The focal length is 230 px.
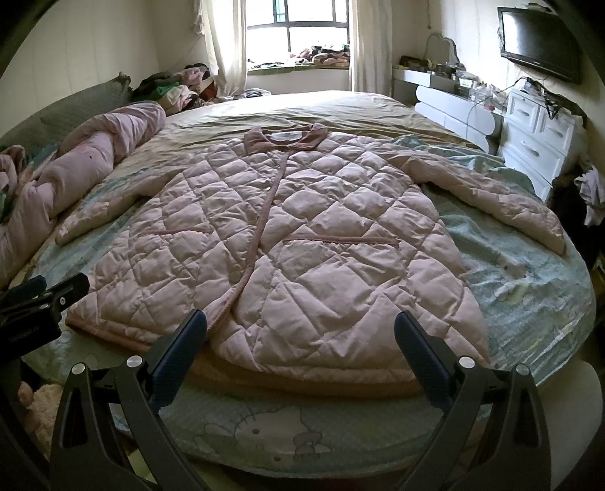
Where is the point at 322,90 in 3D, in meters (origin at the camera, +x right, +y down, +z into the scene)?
(0.251, -1.881, 2.279)

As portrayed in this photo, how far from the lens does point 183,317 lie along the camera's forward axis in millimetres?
206

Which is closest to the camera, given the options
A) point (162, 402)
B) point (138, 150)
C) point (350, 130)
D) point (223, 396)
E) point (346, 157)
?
point (162, 402)

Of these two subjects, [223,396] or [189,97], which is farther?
[189,97]

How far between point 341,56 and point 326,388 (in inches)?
117.84

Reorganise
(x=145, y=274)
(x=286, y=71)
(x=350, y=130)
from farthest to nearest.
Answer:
(x=286, y=71) → (x=350, y=130) → (x=145, y=274)

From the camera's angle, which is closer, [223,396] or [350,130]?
[223,396]

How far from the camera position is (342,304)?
199 millimetres

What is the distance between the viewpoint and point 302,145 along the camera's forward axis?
518 mm

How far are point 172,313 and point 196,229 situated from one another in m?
0.136

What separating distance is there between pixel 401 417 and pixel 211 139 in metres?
0.893

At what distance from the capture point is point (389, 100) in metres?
1.179

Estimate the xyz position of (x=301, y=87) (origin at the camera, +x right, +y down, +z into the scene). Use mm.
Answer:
(5, -1900, 2249)

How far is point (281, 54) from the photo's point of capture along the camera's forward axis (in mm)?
2172

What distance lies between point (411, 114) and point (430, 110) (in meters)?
1.134

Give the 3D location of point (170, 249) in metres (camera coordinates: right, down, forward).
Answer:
(-0.170, 0.001, 0.268)

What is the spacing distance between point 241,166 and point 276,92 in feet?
8.034

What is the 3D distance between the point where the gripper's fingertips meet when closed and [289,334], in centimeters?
6.3

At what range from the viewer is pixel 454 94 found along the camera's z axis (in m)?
1.369

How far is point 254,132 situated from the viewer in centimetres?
58.1

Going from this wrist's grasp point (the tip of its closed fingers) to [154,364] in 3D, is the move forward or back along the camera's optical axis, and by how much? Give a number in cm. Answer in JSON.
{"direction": "back", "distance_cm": 6.6}

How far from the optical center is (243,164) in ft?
1.592

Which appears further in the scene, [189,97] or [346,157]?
[189,97]

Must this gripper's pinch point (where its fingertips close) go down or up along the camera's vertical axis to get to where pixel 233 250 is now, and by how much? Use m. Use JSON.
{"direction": "up", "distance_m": 0.035}

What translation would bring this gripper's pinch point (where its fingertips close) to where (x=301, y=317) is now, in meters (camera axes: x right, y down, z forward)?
(-0.001, 0.022, 0.062)

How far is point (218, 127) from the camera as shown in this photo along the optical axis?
861mm

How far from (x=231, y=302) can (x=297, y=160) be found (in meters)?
0.362
